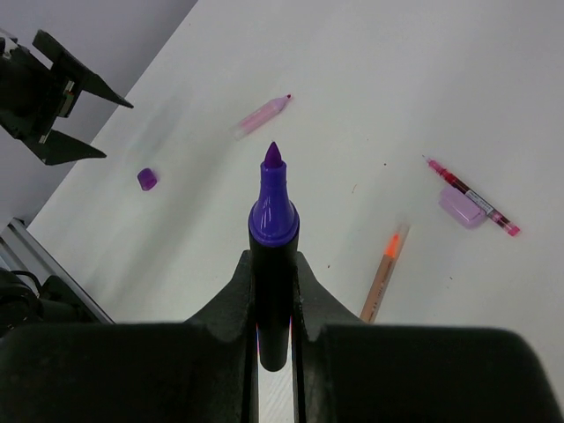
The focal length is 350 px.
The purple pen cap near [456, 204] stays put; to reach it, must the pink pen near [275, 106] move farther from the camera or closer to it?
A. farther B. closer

B. closer

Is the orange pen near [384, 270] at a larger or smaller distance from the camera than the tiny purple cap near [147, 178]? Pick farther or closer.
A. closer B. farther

A. closer

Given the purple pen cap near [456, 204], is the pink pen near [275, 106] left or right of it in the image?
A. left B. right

A. left

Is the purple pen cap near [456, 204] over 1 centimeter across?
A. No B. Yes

B. Yes

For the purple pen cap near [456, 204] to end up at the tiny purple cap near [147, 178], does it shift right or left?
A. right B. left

B. left

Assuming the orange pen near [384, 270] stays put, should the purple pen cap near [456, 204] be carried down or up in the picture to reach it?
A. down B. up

A. down

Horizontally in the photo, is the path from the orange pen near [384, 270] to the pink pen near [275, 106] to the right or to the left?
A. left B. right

A. left

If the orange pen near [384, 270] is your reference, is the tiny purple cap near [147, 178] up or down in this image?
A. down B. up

B. up

